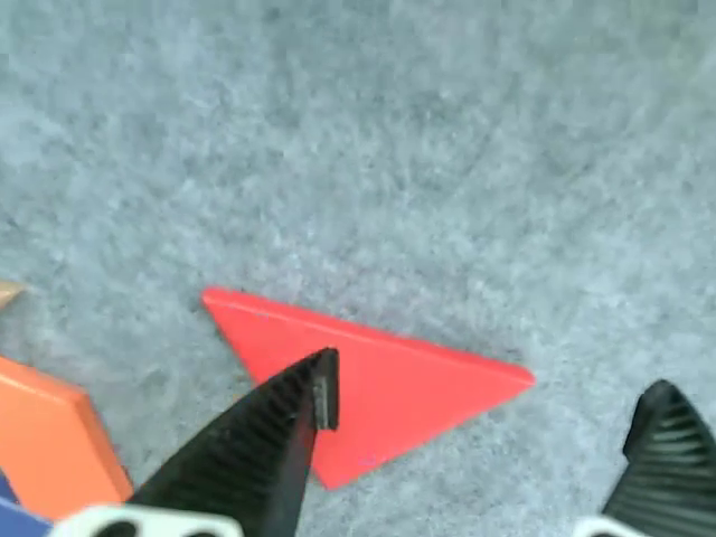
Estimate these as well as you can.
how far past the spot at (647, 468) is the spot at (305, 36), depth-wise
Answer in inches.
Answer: Approximately 1.7 inches.
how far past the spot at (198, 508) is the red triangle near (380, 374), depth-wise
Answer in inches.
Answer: Approximately 2.6 inches.
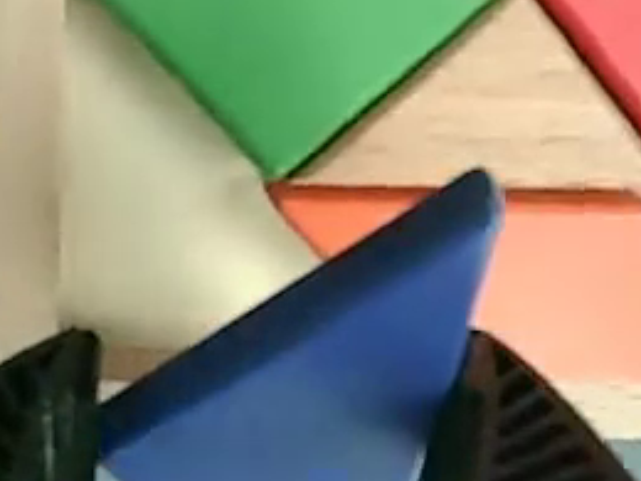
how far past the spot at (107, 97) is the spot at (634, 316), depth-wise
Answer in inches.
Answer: Approximately 1.0 inches.
